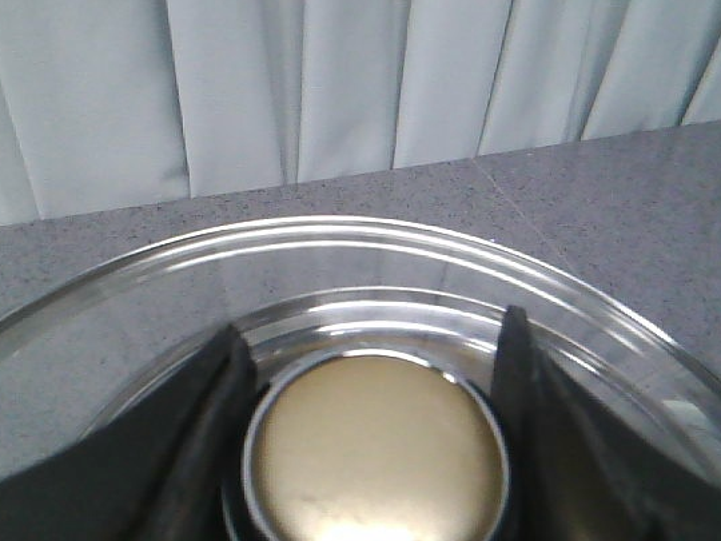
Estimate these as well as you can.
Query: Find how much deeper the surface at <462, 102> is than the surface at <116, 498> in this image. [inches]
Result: My estimate is 21.0 inches.
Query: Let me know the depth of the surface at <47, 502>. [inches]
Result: 2.7 inches or so.
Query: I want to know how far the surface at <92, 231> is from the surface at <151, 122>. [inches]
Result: I'd say 3.9 inches.
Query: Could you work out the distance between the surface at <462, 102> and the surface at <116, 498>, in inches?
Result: About 22.7 inches, straight-line.
